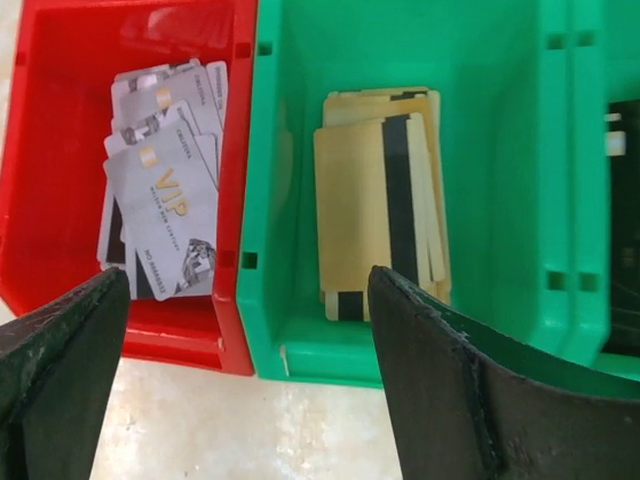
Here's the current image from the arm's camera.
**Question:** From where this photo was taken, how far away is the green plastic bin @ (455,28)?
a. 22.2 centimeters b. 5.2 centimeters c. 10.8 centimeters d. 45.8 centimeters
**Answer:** a

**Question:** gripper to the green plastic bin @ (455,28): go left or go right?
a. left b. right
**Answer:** b

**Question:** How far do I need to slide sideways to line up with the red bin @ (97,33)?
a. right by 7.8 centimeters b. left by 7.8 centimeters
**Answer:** b

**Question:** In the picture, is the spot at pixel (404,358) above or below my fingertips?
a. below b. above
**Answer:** a

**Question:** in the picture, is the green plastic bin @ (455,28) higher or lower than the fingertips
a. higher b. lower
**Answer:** a

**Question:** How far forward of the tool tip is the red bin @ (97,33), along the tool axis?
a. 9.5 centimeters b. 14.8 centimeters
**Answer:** b

